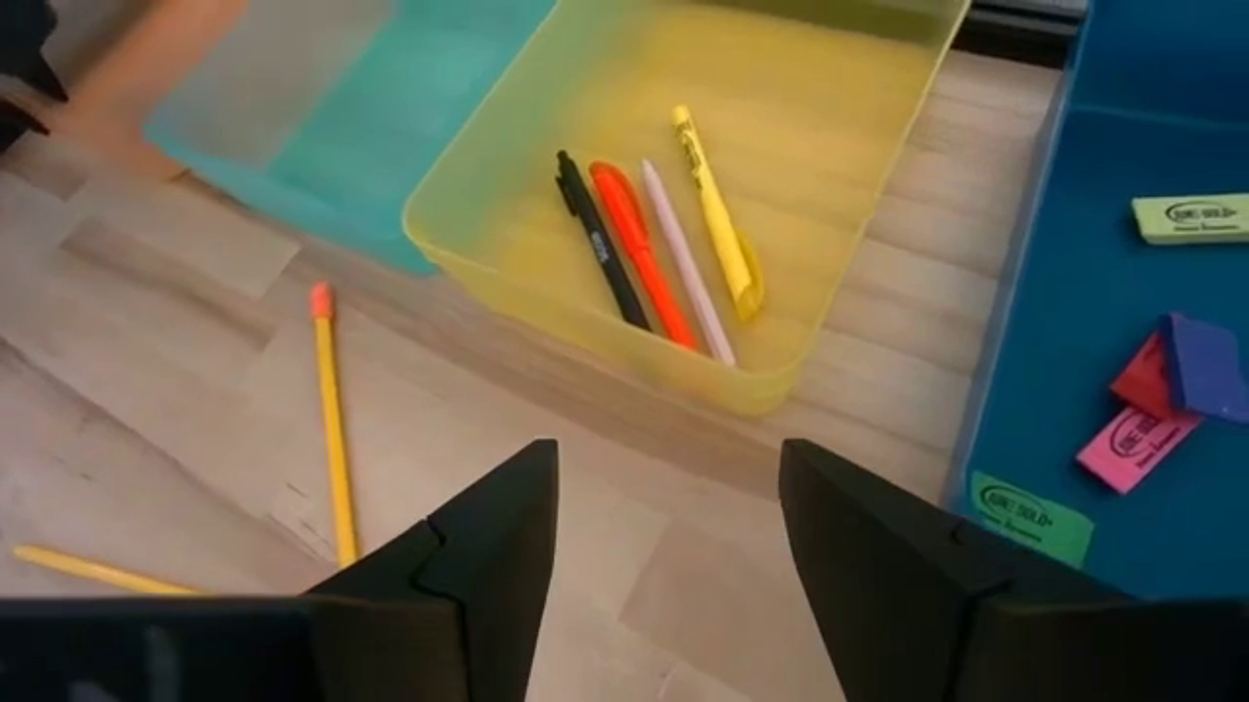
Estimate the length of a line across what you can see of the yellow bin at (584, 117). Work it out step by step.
Actual span ~ 19.2 cm
Opposite edges: (516, 59), (869, 218)
Span in the image = sqrt((869 - 516)**2 + (218 - 59)**2) = 387 px
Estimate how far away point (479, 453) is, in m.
0.300
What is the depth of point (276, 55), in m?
0.451
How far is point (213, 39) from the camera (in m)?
0.498
